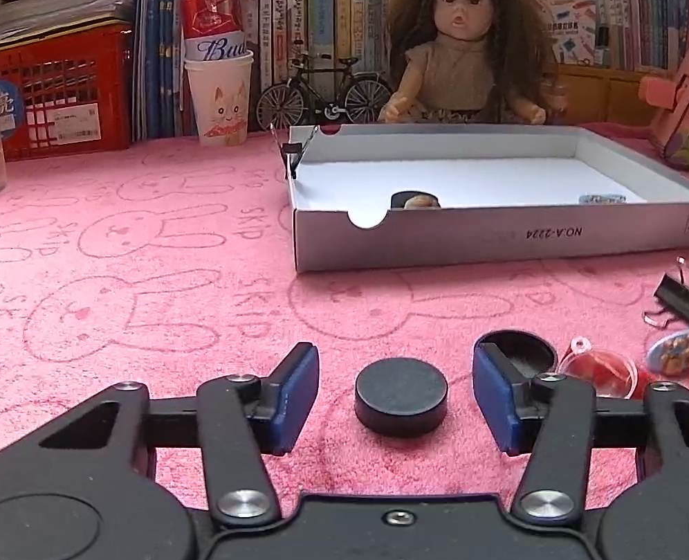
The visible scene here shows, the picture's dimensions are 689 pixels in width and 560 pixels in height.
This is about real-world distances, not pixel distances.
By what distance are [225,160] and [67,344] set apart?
314 millimetres

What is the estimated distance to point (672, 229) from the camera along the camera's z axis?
0.295 m

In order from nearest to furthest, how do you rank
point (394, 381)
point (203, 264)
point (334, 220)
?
point (394, 381), point (334, 220), point (203, 264)

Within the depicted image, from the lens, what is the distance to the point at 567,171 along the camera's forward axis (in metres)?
0.458

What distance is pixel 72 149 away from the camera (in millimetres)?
550

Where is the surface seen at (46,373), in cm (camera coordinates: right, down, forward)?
(-13.2, 4.4, 19.9)

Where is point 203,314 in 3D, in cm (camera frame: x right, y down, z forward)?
(-6.9, 1.7, 24.5)

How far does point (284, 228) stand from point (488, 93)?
0.327 metres

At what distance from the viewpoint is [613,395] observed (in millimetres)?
183

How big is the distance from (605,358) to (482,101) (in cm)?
42.1

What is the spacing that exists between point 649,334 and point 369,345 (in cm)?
13.7

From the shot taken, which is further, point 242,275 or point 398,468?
point 242,275

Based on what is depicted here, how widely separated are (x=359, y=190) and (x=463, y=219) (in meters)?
0.141

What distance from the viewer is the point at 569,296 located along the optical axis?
0.831ft

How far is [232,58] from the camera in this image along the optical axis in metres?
0.497

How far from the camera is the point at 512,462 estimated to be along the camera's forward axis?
16.1 centimetres

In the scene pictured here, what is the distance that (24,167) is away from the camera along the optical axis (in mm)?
505

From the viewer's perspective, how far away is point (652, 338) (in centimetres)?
21.8

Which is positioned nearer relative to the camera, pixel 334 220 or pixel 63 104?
pixel 334 220

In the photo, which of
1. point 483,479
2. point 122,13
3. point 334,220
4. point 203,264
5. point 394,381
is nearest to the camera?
point 483,479

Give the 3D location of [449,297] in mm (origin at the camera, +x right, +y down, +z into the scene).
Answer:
(53, 9, 257)

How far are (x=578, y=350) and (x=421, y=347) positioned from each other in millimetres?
67

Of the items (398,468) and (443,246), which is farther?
(443,246)
